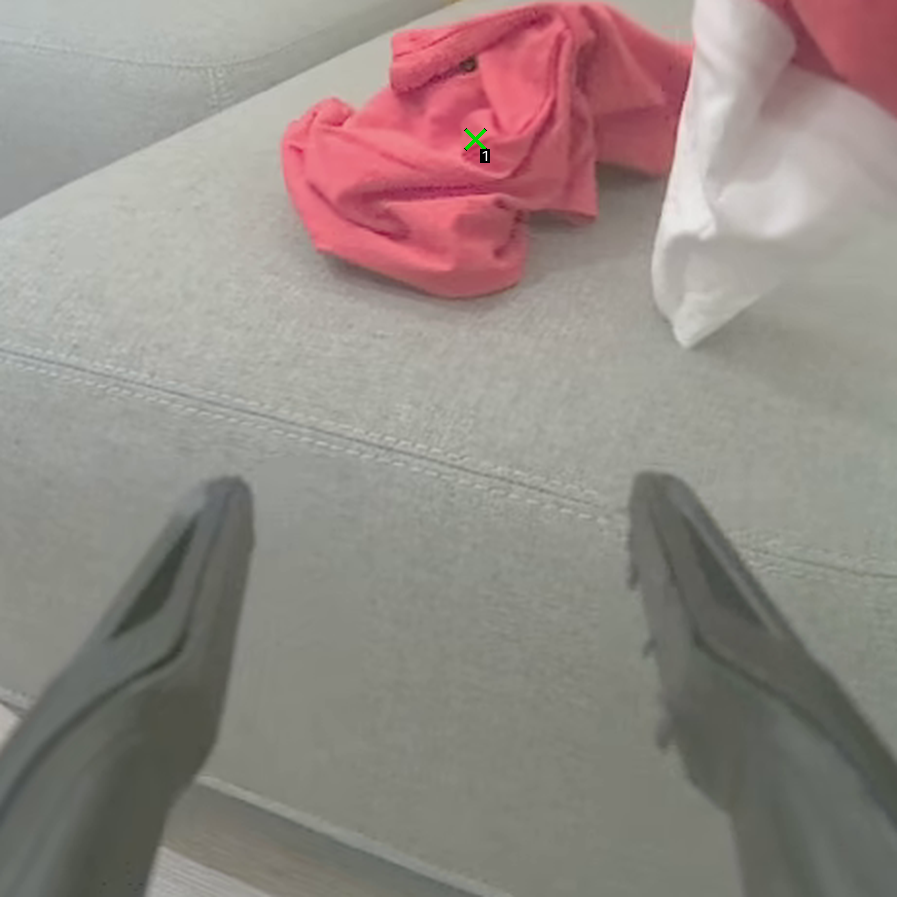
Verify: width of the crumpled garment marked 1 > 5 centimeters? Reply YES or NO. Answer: YES
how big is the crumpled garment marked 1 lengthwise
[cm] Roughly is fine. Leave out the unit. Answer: 18
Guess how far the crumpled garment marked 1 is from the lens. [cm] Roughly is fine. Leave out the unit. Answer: 42
